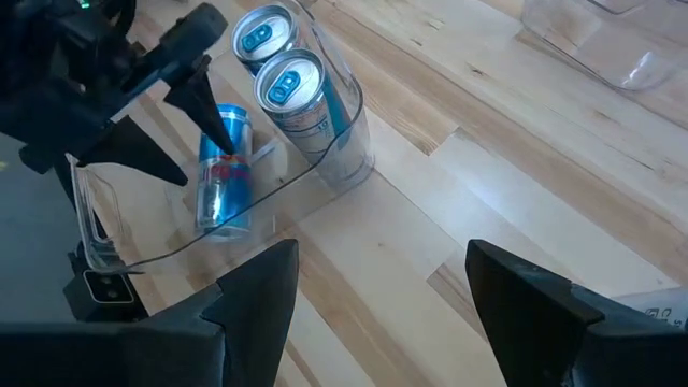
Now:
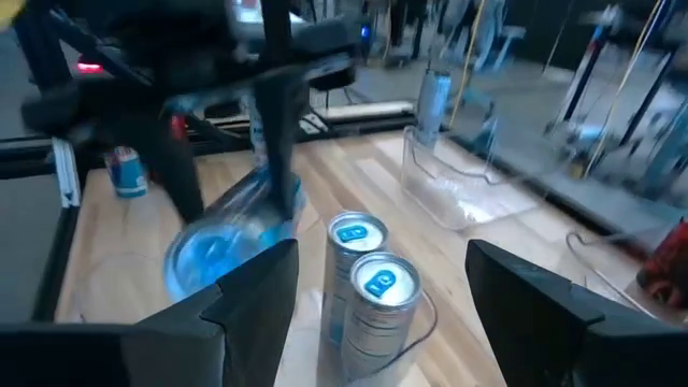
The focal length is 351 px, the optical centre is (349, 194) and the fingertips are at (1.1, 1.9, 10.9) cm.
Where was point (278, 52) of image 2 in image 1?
out of view
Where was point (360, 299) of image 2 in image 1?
[269, 113]
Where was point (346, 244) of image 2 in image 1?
[251, 54]
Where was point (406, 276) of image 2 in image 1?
[312, 68]
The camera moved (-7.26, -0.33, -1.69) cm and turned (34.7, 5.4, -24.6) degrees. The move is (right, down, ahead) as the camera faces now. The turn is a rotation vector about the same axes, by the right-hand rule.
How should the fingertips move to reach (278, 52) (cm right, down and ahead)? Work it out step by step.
In image 1: out of view, so can't triangulate
Depth ≈ 18.5 cm
Right of the camera = (x − centre x) × depth / focal length = (278 − 349) × 18.5 / 351 = -3.7 cm
Down from the camera = (y − centre y) × depth / focal length = (52 − 194) × 18.5 / 351 = -7.5 cm
From the fingertips = (right, down, depth) − fingertips = (-3.7, -7.5, 18.5) − (1.1, 1.9, 10.9) = (-4.8, -9.4, 7.6) cm
If I closed now, would that point be between the fingertips? no
